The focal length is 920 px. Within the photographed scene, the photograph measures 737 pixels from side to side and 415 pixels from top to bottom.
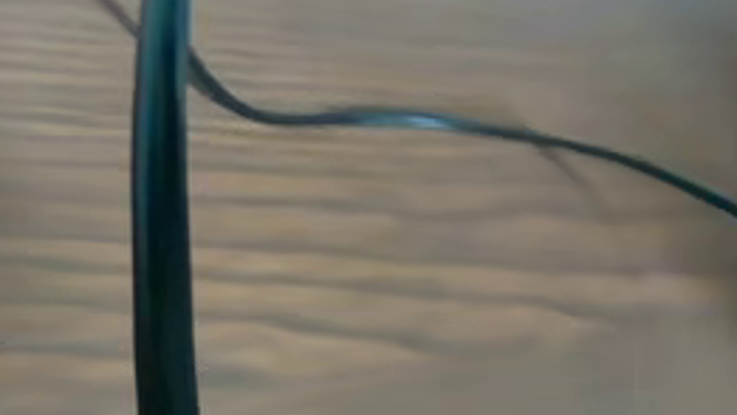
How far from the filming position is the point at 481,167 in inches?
15.41

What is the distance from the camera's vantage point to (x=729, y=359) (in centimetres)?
44.4

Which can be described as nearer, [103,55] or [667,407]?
[103,55]

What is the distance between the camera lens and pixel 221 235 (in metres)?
0.306

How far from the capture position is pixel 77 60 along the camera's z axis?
296 millimetres

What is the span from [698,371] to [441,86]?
17.2 cm

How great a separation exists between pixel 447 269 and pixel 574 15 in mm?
167

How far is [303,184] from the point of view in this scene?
334mm

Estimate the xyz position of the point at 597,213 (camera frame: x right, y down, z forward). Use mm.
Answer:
(98, 3, 425)

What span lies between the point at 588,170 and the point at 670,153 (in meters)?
0.063

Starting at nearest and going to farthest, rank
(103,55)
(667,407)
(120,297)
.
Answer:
(120,297) → (103,55) → (667,407)

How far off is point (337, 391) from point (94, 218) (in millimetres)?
101

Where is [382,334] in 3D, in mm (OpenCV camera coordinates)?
(4, 46, 332)

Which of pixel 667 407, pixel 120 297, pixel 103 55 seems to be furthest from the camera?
pixel 667 407

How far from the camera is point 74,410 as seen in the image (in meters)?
0.255

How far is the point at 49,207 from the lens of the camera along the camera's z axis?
0.273 metres

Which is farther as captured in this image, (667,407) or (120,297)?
(667,407)

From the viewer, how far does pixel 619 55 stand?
47.5 centimetres

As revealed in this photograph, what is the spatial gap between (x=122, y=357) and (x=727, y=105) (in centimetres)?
36.7

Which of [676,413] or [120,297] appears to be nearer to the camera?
[120,297]

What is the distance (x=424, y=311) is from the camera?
1.140 ft

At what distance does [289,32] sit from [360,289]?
0.335 ft

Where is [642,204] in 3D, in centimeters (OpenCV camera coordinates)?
(12.2, 0.0, 44.6)
